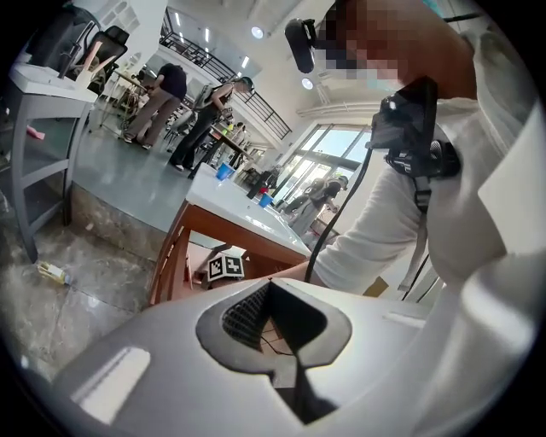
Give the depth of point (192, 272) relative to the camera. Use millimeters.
480
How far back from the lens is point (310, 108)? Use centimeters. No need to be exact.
481
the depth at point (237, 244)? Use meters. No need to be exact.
0.41
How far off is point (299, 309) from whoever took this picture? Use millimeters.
70
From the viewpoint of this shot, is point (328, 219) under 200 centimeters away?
no
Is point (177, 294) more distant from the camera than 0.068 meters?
yes
